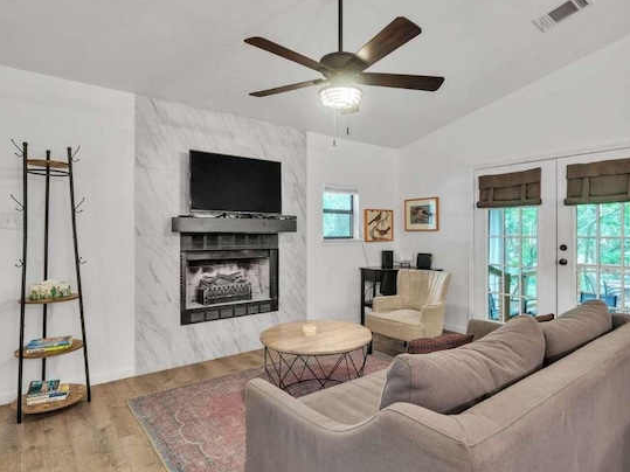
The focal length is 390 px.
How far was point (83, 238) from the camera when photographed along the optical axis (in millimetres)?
3363

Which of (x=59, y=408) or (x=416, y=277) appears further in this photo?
(x=416, y=277)

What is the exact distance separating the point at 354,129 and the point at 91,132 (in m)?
2.80

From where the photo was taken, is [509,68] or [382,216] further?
[382,216]

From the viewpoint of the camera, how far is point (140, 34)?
279 cm

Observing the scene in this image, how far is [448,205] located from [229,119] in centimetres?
285

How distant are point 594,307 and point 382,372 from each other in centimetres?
119

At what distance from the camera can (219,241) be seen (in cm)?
406

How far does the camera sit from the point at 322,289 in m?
4.87

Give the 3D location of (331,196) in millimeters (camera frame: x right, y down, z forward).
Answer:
(221, -513, 5092)

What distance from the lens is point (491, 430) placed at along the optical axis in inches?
36.0

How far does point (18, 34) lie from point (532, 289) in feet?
16.4

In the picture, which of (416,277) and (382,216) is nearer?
(416,277)

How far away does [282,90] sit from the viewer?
8.02 ft

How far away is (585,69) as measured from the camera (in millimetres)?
3648

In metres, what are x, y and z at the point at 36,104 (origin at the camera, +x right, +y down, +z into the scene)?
(-2.18, -1.04, 3.18)

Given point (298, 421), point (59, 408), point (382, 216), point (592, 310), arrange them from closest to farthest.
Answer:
1. point (298, 421)
2. point (592, 310)
3. point (59, 408)
4. point (382, 216)

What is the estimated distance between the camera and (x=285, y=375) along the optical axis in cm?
346

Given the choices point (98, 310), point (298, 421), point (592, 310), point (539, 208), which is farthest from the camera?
point (539, 208)

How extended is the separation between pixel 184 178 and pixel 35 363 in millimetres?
1965

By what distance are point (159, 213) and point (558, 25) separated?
3826 millimetres

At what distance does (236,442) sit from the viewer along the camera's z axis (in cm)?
242

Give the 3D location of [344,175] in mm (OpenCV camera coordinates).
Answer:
(389, -789, 5083)
